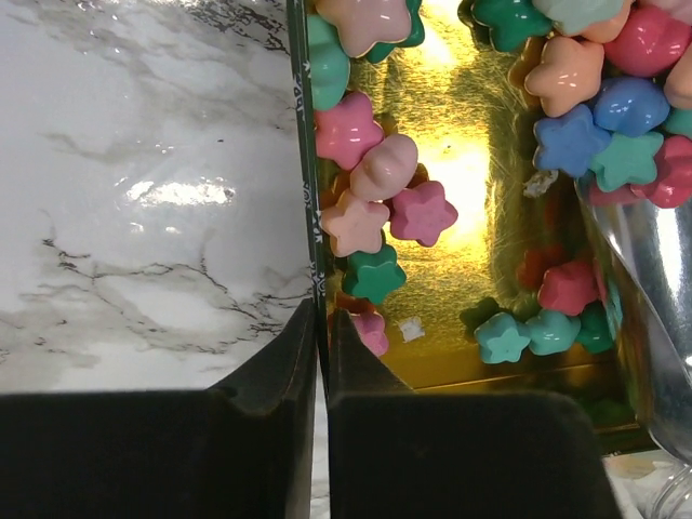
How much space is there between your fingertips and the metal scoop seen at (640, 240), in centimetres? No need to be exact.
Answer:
11 cm
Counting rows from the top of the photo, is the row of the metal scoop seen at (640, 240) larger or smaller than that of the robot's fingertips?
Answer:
smaller
